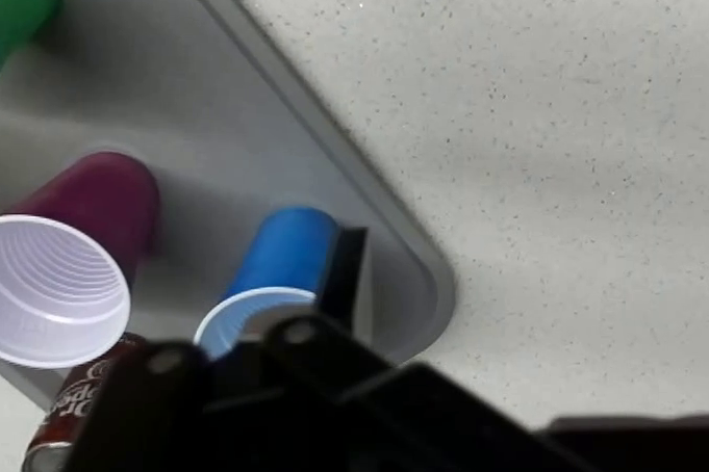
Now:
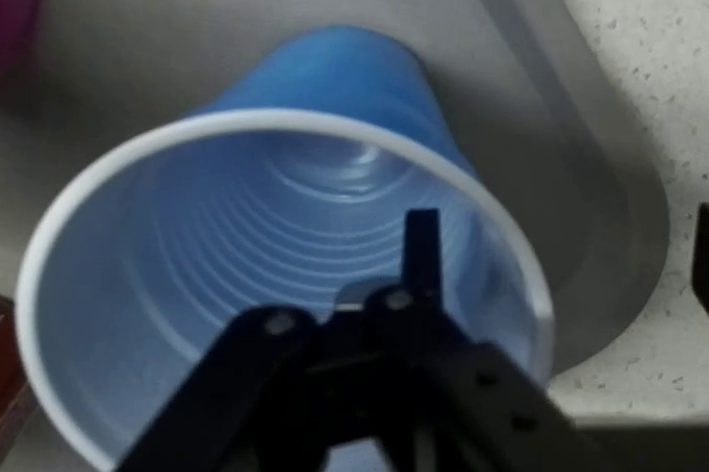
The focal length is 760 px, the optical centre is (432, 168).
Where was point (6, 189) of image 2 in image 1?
[138, 285]
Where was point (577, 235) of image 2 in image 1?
[415, 292]
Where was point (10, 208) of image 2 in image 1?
[140, 294]
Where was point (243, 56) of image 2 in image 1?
[250, 222]
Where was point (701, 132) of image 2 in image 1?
[468, 243]
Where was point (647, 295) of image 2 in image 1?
[449, 320]
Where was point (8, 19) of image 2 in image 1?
[150, 220]
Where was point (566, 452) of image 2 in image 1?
on the gripper
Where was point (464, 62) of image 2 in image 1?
[353, 220]
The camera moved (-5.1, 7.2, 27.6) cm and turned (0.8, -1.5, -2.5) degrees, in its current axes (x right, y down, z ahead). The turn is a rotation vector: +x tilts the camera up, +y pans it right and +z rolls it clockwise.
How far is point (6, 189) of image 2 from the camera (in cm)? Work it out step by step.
In image 1: (138, 285)
Lens distortion: small
Without the rotation = (138, 285) rotated by (-0.8, 1.5, 2.5) degrees = (155, 282)
Parallax in x = 155 - 6 = 149 px
Pixels from centre = 155 - 432 = -277 px
Depth = (focal length * move right - pixels from centre * move ahead) / parallax = (760 * (-5.1) - (-277) * 27.6) / 149 = (-3876 - (-7645.2)) / 149 = 3769.2 / 149 = 25.3 cm
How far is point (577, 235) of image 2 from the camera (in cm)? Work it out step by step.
In image 1: (415, 292)
Lens distortion: small
Without the rotation = (415, 292) rotated by (-0.8, 1.5, 2.5) degrees = (429, 302)
Parallax in x = 429 - 577 = -148 px
Pixels from centre = 429 - 432 = -3 px
Depth = (focal length * move right - pixels from centre * move ahead) / parallax = (760 * (-5.1) - (-3) * 27.6) / (-148) = (-3876 - (-82.8)) / (-148) = -3793.2 / (-148) = 25.6 cm
